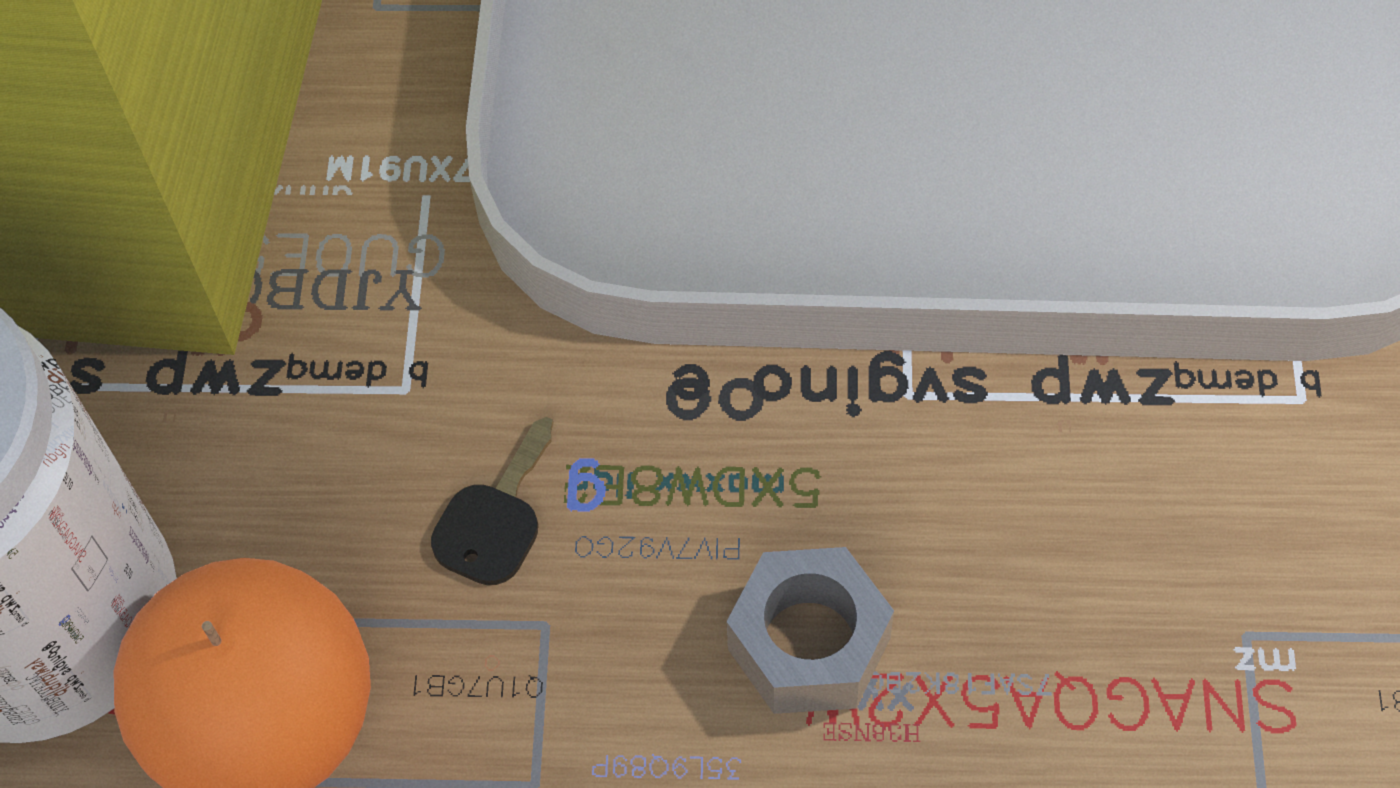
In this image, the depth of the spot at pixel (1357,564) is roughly 58 cm.
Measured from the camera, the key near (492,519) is 59 cm away.
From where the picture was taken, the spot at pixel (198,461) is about 61 cm away.
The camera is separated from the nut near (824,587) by 57 cm.
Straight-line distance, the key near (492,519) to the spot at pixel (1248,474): 21 cm.
